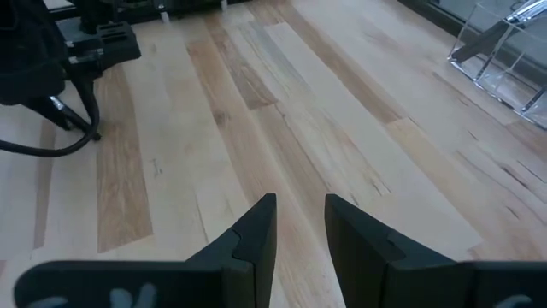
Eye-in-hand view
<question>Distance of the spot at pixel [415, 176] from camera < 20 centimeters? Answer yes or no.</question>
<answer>no</answer>
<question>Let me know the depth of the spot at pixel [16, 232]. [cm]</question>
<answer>25</answer>
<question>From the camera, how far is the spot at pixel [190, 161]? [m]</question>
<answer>0.29</answer>
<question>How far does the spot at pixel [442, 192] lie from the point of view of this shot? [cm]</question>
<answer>26</answer>
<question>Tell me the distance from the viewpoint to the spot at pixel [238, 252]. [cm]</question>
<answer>6</answer>
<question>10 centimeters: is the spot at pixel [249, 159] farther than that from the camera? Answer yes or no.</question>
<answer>yes</answer>
